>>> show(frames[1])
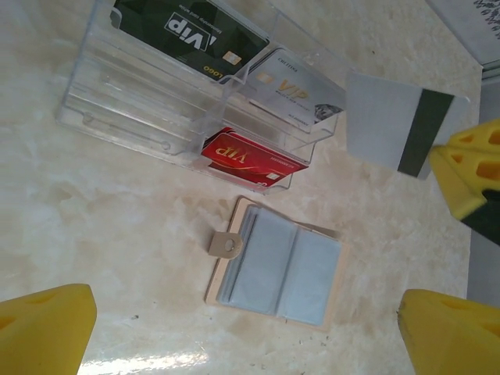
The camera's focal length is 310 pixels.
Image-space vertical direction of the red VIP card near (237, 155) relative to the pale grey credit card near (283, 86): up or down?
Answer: Down.
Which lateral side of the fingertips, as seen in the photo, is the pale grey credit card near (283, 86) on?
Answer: Right.
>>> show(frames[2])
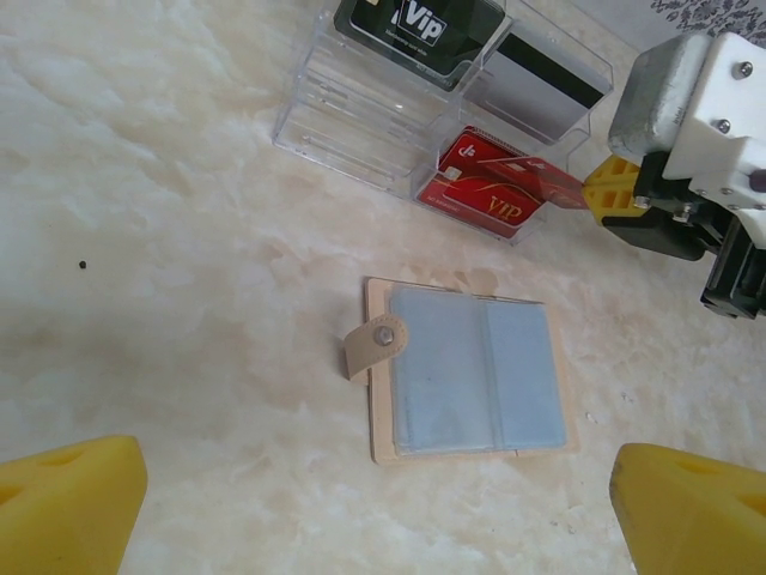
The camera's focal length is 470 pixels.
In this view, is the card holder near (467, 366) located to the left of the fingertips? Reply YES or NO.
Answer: NO.
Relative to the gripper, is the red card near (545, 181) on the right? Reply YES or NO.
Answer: YES.
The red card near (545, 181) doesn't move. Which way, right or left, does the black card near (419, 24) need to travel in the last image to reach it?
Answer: Right.
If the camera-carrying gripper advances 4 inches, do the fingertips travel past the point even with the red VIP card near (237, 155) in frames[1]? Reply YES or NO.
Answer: NO.
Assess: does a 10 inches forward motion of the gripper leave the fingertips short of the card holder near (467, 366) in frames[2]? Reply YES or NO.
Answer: NO.
